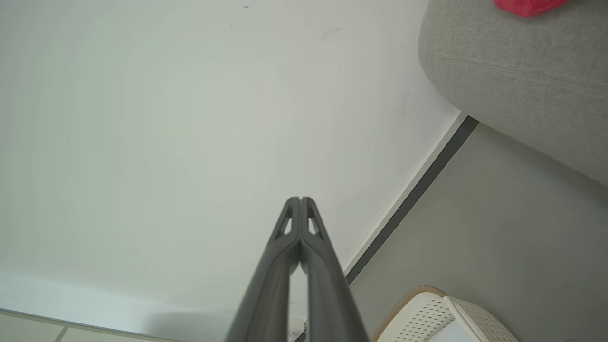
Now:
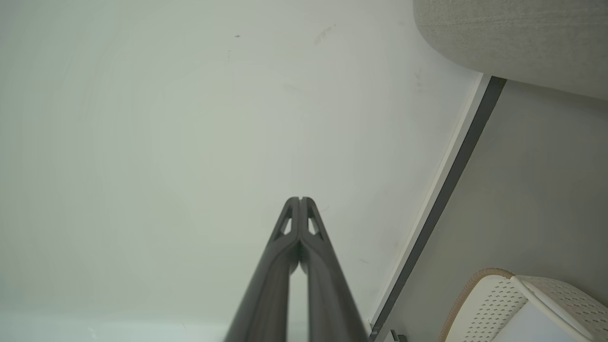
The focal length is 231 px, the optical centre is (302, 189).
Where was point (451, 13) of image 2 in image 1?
[453, 48]
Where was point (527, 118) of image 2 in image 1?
[486, 162]
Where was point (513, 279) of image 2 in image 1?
[445, 299]
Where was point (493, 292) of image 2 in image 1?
[426, 307]
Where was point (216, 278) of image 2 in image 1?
[161, 250]
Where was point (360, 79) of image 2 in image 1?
[354, 85]
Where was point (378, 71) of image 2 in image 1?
[372, 84]
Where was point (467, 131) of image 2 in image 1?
[434, 160]
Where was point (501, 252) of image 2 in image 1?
[438, 273]
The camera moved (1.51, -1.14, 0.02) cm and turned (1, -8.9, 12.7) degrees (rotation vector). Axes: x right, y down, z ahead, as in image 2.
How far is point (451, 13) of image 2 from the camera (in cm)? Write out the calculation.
In image 1: (453, 48)
Lens distortion: too large to triangulate
Depth by eye ≈ 24.2 cm
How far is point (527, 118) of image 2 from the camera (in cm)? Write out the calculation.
In image 1: (486, 162)
Lens distortion: too large to triangulate
Depth by eye ≈ 45.9 cm
